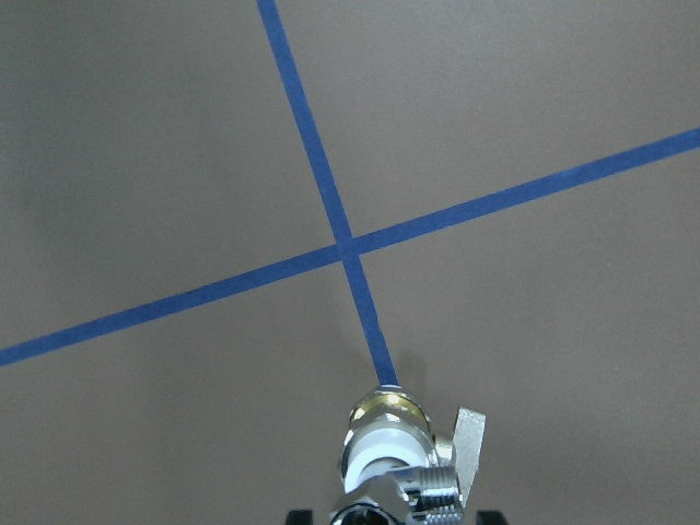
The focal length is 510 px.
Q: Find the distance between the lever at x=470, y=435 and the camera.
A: Approximately 22.3 centimeters.
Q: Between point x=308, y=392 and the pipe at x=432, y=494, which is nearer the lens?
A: The pipe at x=432, y=494.
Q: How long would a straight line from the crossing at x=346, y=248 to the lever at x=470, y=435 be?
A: Approximately 12.2 centimeters.
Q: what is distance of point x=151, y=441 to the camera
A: Approximately 30.2 centimeters.
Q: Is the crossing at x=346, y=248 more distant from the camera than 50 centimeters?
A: No.
